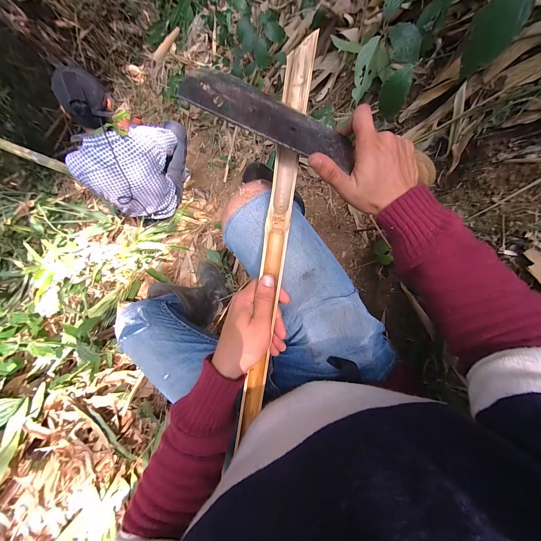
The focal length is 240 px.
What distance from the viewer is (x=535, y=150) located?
1.240 feet

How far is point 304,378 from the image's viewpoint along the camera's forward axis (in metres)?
0.37

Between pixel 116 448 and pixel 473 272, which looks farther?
pixel 116 448

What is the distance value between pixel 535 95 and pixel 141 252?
159.8cm

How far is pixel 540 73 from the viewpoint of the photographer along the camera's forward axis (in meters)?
0.39

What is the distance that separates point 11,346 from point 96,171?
2.527 feet

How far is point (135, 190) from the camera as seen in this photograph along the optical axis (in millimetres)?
1208

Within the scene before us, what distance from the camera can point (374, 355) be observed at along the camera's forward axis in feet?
1.18

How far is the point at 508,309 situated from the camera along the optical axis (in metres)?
0.25

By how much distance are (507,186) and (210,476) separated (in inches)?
23.59

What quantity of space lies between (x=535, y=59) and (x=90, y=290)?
1.66 m

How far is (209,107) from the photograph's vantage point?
0.805 ft

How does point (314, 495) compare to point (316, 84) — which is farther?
point (316, 84)

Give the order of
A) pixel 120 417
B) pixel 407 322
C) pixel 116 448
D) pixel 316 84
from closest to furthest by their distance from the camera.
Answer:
1. pixel 407 322
2. pixel 116 448
3. pixel 120 417
4. pixel 316 84

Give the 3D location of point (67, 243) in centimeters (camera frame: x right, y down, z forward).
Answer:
(-127.5, -16.8, 151.8)

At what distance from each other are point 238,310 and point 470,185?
1.626ft

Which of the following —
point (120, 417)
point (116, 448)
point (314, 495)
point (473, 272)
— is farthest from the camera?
point (120, 417)

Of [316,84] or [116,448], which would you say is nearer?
[116,448]

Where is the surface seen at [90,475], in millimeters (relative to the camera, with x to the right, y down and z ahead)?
(-391, 444, 524)

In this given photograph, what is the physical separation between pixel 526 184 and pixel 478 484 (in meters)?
0.44

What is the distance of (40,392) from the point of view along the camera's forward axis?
643 mm

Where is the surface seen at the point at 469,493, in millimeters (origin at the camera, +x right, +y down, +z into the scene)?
(116, 130, 141)

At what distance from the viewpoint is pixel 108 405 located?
0.62 meters
